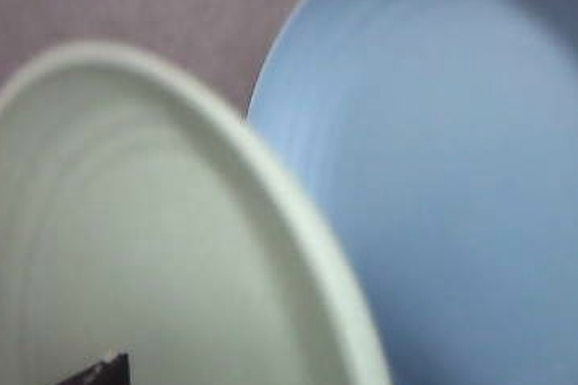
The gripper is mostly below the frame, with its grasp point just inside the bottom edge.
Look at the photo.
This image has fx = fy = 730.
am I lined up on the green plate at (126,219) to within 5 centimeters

No.

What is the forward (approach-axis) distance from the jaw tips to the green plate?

9.3 centimeters more.

